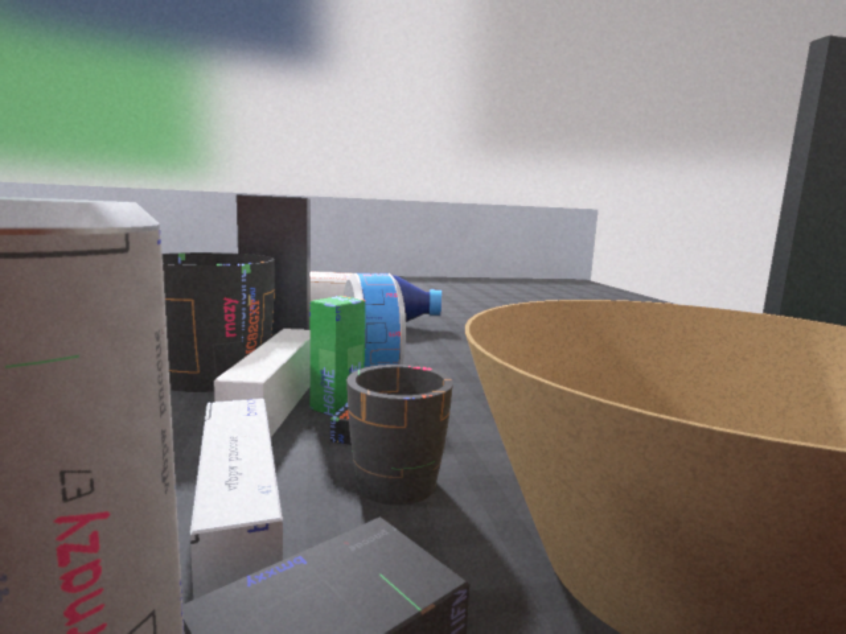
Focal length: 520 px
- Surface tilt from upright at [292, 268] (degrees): 0°
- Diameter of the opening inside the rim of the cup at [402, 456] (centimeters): 4.3 cm
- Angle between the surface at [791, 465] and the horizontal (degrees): 70°
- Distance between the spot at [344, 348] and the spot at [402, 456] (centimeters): 12.0 cm
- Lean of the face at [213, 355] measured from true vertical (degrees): 8°
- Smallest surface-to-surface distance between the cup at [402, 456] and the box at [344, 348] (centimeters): 6.6 cm
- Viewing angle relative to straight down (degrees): 78°
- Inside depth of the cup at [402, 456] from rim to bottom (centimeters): 5.0 cm
